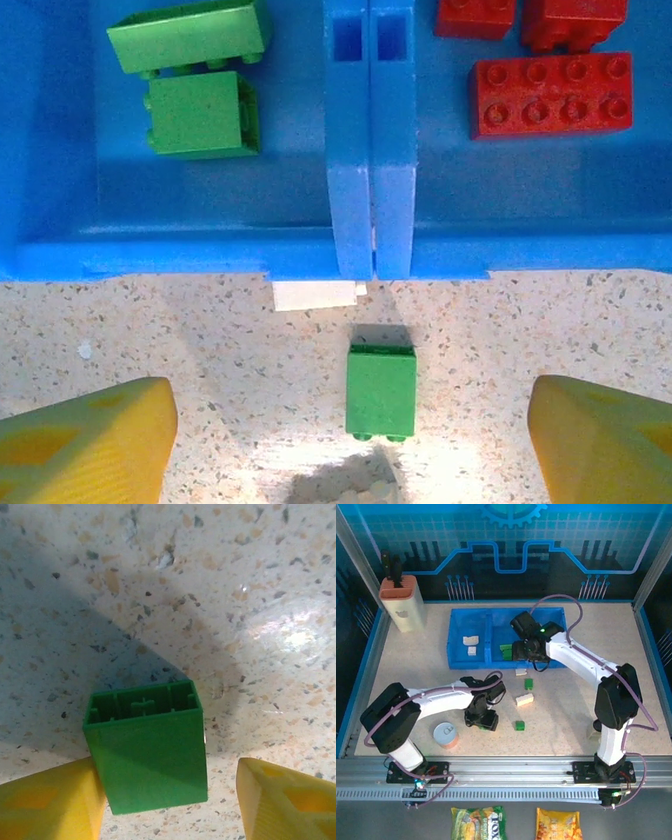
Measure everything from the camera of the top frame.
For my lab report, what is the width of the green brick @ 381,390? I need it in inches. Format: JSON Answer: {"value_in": 1.2}
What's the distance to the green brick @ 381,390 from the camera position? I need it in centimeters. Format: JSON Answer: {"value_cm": 21.0}
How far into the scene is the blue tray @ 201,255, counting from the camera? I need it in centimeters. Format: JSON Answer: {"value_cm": 17.3}
